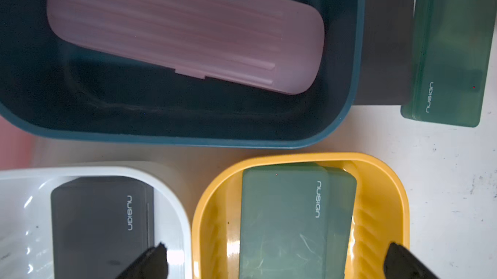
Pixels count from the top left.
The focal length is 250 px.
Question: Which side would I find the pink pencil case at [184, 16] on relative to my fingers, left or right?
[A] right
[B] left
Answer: B

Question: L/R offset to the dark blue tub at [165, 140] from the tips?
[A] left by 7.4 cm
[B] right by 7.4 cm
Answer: A

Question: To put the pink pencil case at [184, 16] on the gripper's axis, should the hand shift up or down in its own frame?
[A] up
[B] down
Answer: A

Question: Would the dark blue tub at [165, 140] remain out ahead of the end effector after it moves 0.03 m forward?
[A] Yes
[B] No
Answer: A

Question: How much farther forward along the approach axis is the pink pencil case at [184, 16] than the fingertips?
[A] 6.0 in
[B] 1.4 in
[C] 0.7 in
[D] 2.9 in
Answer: A

